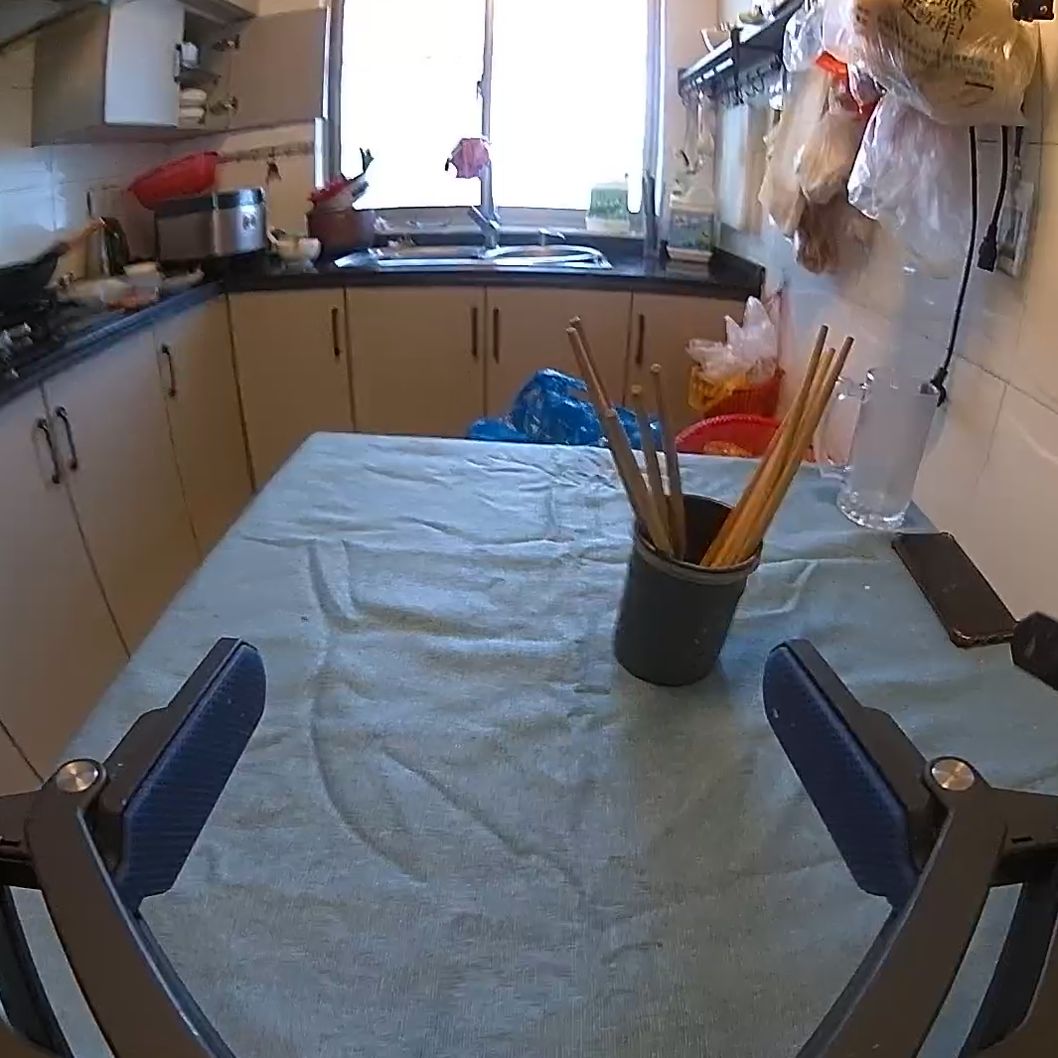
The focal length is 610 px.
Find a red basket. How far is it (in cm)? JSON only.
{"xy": [749, 432], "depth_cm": 106.6}
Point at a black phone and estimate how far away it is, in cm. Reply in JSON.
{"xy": [959, 594], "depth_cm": 43.3}
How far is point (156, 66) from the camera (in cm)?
122.9
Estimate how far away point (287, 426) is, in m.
1.679
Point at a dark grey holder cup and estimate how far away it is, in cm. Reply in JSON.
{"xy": [678, 607], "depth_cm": 34.2}
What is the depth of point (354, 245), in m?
1.776
